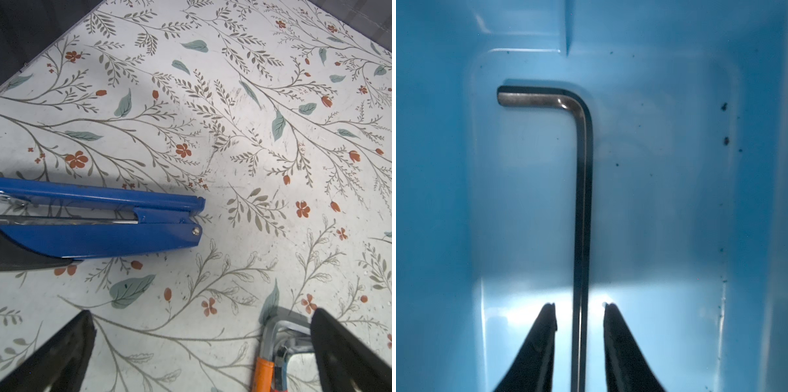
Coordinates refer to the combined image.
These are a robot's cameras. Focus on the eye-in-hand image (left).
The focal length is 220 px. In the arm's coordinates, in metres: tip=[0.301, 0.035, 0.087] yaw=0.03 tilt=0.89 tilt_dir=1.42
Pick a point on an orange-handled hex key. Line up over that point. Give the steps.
Orange-handled hex key: at (262, 373)
Spot straight below the gripper: (177, 312)
Gap right in the picture ≈ 0.060 m
Gap up in the picture ≈ -0.037 m
Picture right, in the arm's axes = (cos(yaw), sin(yaw)) = (cos(0.03), sin(0.03)) = (1.000, 0.030)
Picture up, in the arm's axes = (-sin(yaw), cos(yaw)) = (-0.030, 1.000)
Move = gap right × picture right + gap up × picture up = 0.060 × (1.000, 0.030) + (-0.037) × (-0.030, 1.000) = (0.061, -0.035) m
Goal = tip + move = (0.301, 0.035) + (0.061, -0.035) = (0.362, 0.000) m
Distance to move = √(0.061² + (-0.035)²) = 0.070 m
Lined up to begin with (within 0.02 m)? 0.070 ≥ 0.02, so no
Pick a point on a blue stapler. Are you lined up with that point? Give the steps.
Blue stapler: at (91, 230)
Spot straight below the gripper: (177, 312)
Gap right in the picture ≈ -0.062 m
Gap up in the picture ≈ 0.047 m
Picture right, in the arm's axes = (cos(yaw), sin(yaw)) = (cos(0.03), sin(0.03)) = (1.000, 0.030)
Picture up, in the arm's axes = (-sin(yaw), cos(yaw)) = (-0.030, 1.000)
Move = gap right × picture right + gap up × picture up = -0.062 × (1.000, 0.030) + 0.047 × (-0.030, 1.000) = (-0.063, 0.045) m
Goal = tip + move = (0.301, 0.035) + (-0.063, 0.045) = (0.238, 0.080) m
Distance to move = √((-0.063)² + 0.045²) = 0.077 m
Lined up (within 0.02 m)? 0.077 ≥ 0.02, so no
